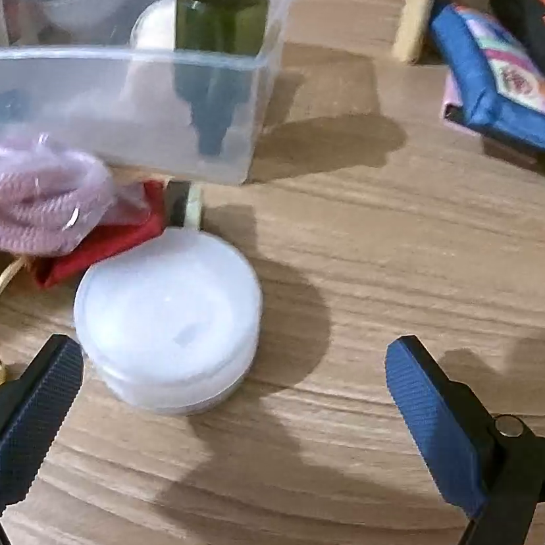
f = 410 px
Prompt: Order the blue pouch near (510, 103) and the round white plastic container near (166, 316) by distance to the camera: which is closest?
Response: the round white plastic container

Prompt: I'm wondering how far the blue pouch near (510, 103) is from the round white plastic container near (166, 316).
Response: Roughly 22.7 centimetres in a straight line.

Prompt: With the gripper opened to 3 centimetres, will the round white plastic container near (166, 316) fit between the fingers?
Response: no

